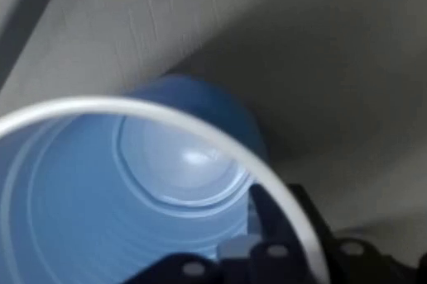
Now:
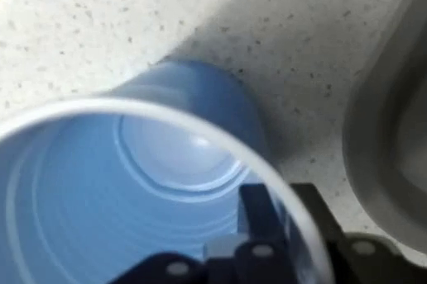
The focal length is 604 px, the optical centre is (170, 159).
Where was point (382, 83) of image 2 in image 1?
out of view
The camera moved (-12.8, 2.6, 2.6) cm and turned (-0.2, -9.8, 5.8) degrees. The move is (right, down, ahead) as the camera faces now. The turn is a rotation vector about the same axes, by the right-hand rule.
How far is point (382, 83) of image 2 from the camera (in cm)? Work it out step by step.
In image 1: out of view, so can't triangulate
Depth by eye ≈ 22.1 cm
